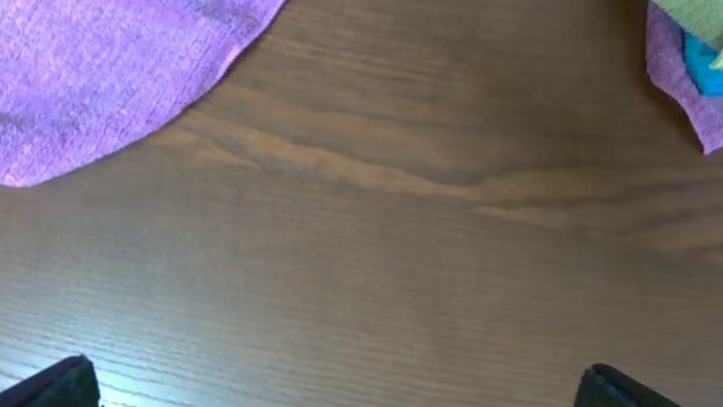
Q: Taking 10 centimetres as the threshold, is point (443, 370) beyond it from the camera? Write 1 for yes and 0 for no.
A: 1
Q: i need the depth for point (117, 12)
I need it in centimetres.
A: 32.9 centimetres.
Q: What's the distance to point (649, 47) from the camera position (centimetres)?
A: 36.1 centimetres.
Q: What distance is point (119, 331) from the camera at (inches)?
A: 12.2 inches.
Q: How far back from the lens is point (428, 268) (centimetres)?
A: 33.4 centimetres.
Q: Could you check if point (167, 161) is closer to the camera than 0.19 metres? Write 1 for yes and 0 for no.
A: 0
